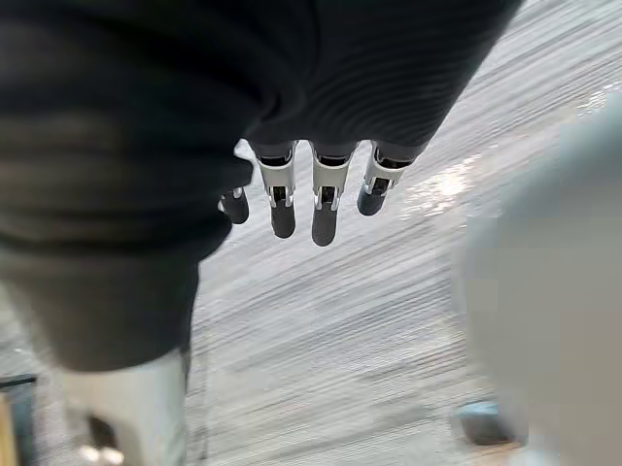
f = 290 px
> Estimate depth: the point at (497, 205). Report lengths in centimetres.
49
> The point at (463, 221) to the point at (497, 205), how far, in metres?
0.06
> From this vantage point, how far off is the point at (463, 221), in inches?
20
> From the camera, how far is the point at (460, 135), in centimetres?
52
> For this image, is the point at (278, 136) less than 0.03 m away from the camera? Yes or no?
No
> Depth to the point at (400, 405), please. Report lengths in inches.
20
